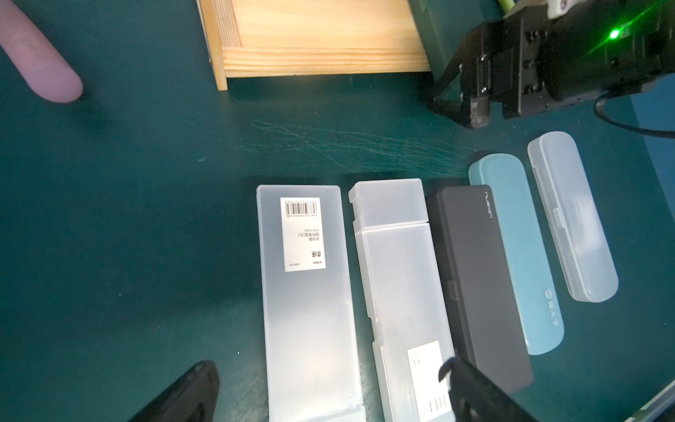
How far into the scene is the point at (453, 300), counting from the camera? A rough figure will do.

approximately 23 centimeters

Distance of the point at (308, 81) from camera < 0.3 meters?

yes

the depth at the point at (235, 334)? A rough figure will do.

approximately 18 centimeters

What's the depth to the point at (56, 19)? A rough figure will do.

approximately 18 centimeters

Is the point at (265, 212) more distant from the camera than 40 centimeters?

no

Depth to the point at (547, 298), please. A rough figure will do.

approximately 27 centimeters

